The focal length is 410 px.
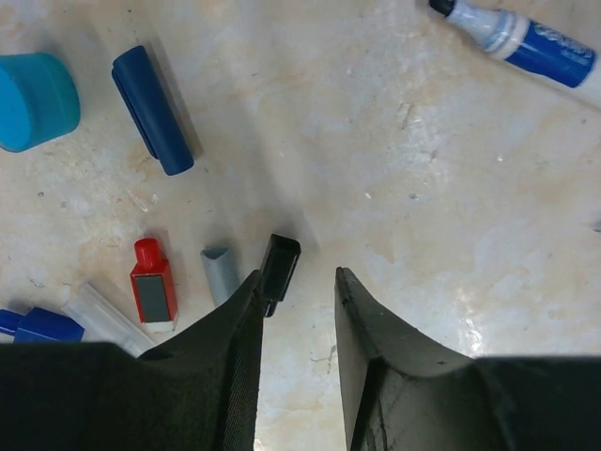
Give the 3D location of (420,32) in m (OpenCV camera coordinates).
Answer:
(0.041, -0.066, 0.138)

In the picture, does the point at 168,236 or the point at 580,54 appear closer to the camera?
the point at 580,54

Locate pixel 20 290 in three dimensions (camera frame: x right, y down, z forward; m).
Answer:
(-0.117, 0.027, 0.168)

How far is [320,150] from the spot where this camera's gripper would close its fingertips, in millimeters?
48

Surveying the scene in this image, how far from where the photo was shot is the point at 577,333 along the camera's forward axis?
0.650 ft

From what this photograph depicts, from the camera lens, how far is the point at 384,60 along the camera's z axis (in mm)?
141

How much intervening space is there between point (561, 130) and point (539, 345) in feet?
0.353

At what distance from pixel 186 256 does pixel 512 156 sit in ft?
0.447

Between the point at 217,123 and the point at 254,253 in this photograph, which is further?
the point at 254,253

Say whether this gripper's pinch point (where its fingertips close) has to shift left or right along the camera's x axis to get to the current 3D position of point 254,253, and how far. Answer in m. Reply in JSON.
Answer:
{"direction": "left", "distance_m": 0.020}

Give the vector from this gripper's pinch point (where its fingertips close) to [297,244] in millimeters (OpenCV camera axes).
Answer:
(-2, -12, 13)

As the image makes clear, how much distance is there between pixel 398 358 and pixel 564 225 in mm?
142

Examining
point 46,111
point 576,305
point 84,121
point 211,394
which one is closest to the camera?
point 211,394

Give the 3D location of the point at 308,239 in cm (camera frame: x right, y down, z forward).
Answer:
(0.3, 0.6, 16.7)

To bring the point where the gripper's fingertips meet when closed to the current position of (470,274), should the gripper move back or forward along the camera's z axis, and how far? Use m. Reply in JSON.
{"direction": "forward", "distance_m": 0.030}

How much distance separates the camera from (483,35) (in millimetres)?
130

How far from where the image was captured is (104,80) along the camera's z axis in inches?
5.41

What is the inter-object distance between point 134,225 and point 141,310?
0.034 m

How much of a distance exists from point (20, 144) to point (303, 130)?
0.089 metres

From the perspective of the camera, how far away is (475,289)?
0.183m

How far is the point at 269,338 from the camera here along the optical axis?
0.186 m

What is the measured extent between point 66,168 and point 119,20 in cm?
5.6

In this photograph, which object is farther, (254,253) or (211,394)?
(254,253)

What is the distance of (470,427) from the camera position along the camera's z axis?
0.043 meters

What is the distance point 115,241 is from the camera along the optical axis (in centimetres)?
16.2

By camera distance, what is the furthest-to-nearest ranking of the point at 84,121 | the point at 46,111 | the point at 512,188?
the point at 512,188 → the point at 84,121 → the point at 46,111

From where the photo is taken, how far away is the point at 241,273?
0.171 meters
